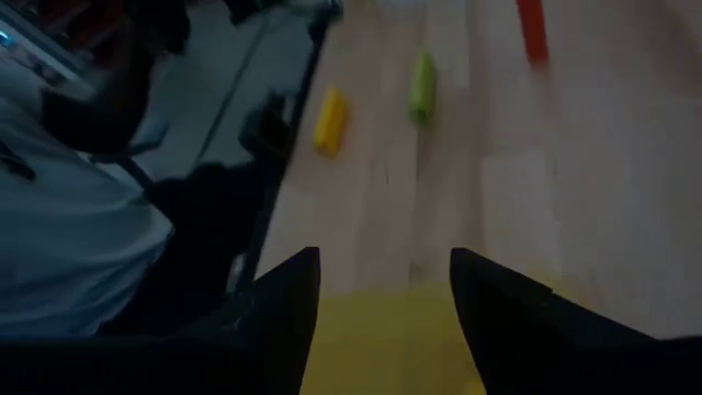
If a robot mixed up left and right and fetched what it thought was the right one of the yellow block at (335, 109) and the red bar block at (530, 21) in this image, which would it bring, the red bar block at (530, 21) or the yellow block at (335, 109)? Answer in JSON.
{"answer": "the yellow block"}
If the red bar block at (530, 21) drifted to the right in the image, would it gain clearance from the yellow block at (335, 109)? Answer in JSON.
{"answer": "yes"}
If two balls were rolled at equal speed straight from the camera, one to the yellow block at (335, 109) and one to the red bar block at (530, 21), which object would be hit first, the yellow block at (335, 109) or the red bar block at (530, 21)? Answer in JSON.
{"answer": "the red bar block"}
